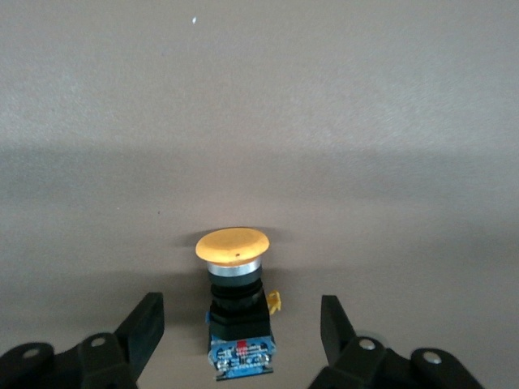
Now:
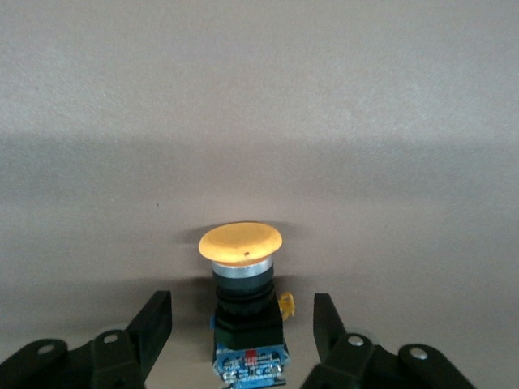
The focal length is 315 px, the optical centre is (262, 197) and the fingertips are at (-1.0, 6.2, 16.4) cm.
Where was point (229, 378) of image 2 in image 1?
[222, 366]
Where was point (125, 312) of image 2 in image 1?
[119, 308]
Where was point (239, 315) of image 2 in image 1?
[231, 310]
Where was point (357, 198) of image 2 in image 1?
[336, 206]
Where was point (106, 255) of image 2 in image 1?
[112, 258]
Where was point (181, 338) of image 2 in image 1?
[178, 330]
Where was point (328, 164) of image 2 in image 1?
[310, 176]
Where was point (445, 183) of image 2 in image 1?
[415, 192]
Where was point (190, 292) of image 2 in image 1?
[188, 289]
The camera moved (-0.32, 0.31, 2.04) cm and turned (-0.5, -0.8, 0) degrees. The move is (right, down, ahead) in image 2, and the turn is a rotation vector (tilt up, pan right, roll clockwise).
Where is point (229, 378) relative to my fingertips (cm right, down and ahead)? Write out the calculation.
In image 1: (222, 366)
Lens distortion: small
With the camera's turn undone = (222, 366) rotated by (0.5, 0.8, 0) degrees = (227, 362)
Shift in y = 362 - 378 = -16 px
Pixels from centre = 362 - 197 = 165 px
Depth = (focal length * move down - pixels from centre * move ahead) / shift = (315 * 0.31 - 165 * 2.04) / (-16) = (97.65 - 336.6) / (-16) = -238.95 / (-16) = 14.9 cm
Right of the camera = (x - centre x) * depth / focal length = (229 - 262) * 14.9 / 315 = -1.6 cm
Down from the camera = (y - centre y) * depth / focal length = (378 - 197) * 14.9 / 315 = 8.6 cm
From the fingertips = (right, down, depth) - fingertips = (-1.6, 8.6, 14.9) - (-1.0, 6.2, 16.4) = (-0.6, 2.4, -1.5) cm
If I closed now, would that point be between the fingertips? no
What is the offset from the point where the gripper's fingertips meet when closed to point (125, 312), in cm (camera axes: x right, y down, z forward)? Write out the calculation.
In image 1: (119, 308)
Lens distortion: small
With the camera's turn undone = (119, 308) rotated by (0.5, 0.8, 0) degrees = (125, 304)
Shift in y = 304 - 312 = -8 px, too small to triangulate
Depth by eye: about 16.7 cm
Right of the camera = (x - centre x) * depth / focal length = (125 - 262) * 16.7 / 315 = -7.3 cm
Down from the camera = (y - centre y) * depth / focal length = (312 - 197) * 16.7 / 315 = 6.1 cm
From the fingertips = (right, down, depth) - fingertips = (-7.3, 6.1, 16.7) - (-1.0, 6.2, 16.4) = (-6.3, -0.1, 0.3) cm
If I closed now, would that point be between the fingertips? no
